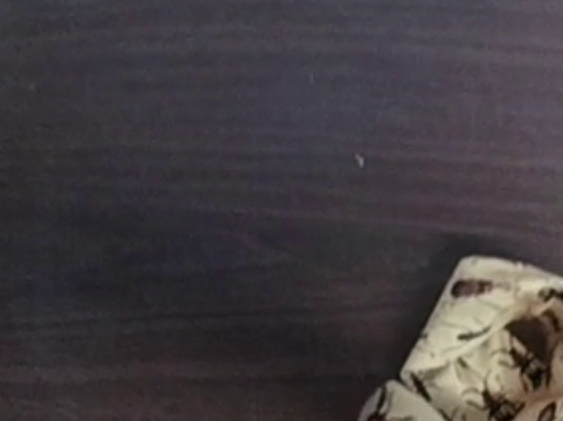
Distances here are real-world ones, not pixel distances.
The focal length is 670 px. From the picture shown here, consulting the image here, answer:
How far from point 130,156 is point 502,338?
0.200 meters

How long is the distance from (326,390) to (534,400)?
90mm

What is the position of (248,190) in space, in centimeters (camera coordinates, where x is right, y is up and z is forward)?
(-1.6, 1.0, 32.6)

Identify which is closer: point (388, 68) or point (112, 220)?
point (112, 220)

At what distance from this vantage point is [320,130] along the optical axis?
342 mm

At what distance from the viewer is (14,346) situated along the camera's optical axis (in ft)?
0.958

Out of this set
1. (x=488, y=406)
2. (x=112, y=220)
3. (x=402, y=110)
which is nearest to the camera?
(x=488, y=406)

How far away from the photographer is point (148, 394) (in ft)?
0.925

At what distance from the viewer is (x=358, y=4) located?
1.256 feet

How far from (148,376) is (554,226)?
20.8 centimetres

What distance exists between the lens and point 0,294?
0.303 meters

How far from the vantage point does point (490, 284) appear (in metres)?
0.274

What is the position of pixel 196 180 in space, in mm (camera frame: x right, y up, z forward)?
(-42, 15, 329)

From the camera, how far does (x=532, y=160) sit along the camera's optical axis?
336mm

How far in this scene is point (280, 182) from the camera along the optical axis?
0.328m

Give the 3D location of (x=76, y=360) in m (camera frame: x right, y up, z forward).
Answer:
(-0.093, -0.064, 0.289)

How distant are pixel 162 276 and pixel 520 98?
0.697ft

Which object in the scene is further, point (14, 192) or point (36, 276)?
point (14, 192)

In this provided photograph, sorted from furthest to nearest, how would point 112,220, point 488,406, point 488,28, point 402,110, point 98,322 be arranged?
point 488,28 > point 402,110 > point 112,220 > point 98,322 > point 488,406

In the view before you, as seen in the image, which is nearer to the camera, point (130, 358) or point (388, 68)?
point (130, 358)

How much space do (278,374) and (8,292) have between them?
0.135 meters

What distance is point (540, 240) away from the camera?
0.314m

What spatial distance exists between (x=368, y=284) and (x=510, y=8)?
0.204 m
